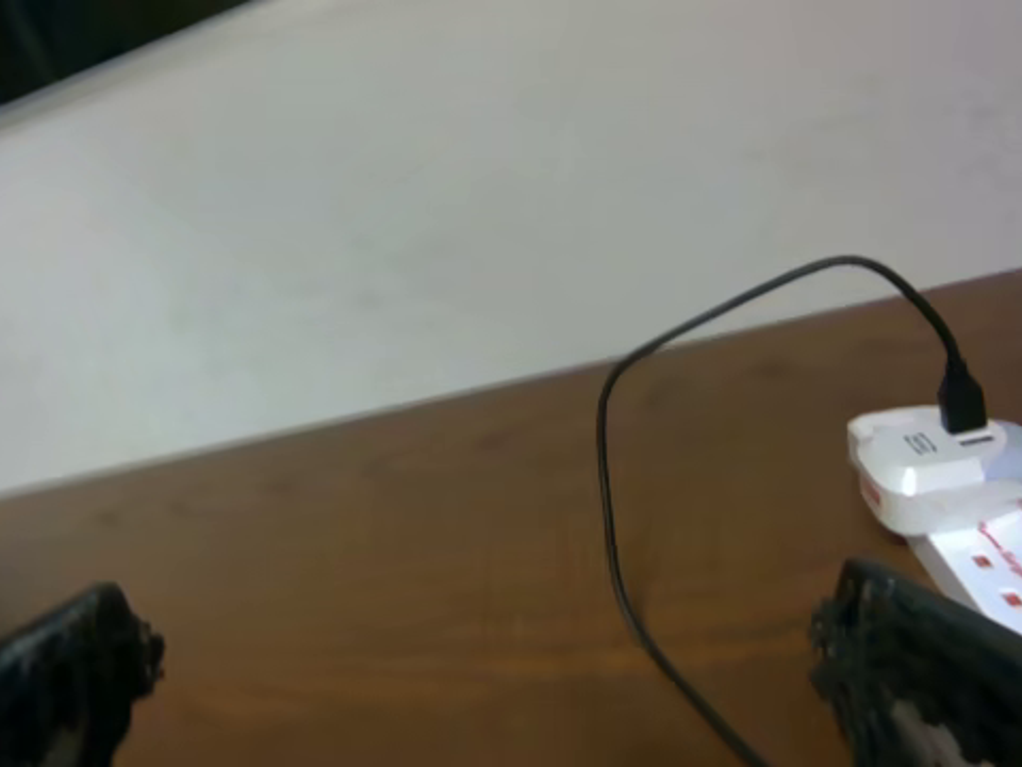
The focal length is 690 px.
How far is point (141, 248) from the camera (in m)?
0.637
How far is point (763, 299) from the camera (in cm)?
57.7
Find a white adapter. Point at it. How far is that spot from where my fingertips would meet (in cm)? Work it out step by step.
Where the fingertips would meet: at (462, 633), depth ≈ 9.5 cm
White adapter: at (942, 480), depth ≈ 30.0 cm
Forward = object depth − fingertip depth = 30.0 − 9.5 = 20.5 cm
Right of the fingertips ≈ 20.9 cm
Down from the fingertips ≈ 0.9 cm
Straight-line distance = √(forward² + right² + down²) = √(20.5² + 20.9² + 0.9²) = 29.3 cm
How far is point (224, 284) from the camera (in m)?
0.640
